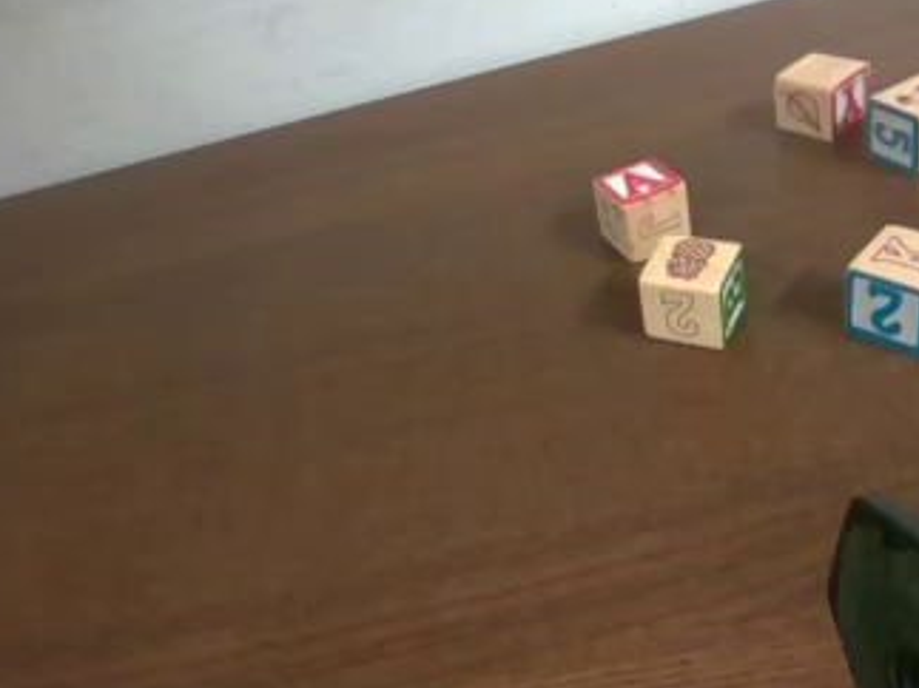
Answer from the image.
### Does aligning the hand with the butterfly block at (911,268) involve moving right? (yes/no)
yes

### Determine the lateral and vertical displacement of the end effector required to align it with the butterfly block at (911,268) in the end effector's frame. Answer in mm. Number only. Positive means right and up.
(179, -78)

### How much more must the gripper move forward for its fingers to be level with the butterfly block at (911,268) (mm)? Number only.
205

